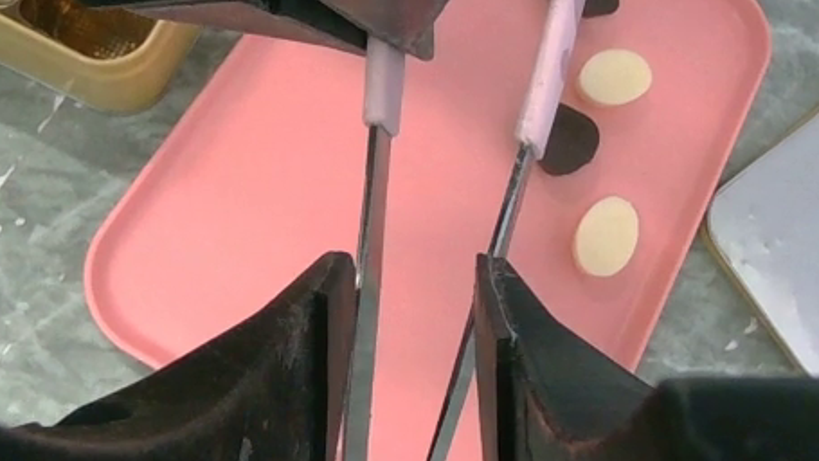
Is the tweezers at (x=384, y=85) found to the left or right of the pink plastic tray at (x=247, y=188) in this wrist-cam image?
right

Would getting the pink plastic tray at (x=247, y=188) to the tweezers at (x=384, y=85) involve moving it closer to the camera or farther from the camera?
closer

quick one: in the image, would the tweezers at (x=384, y=85) go down or up to get to the pink plastic tray at (x=247, y=188)?
down

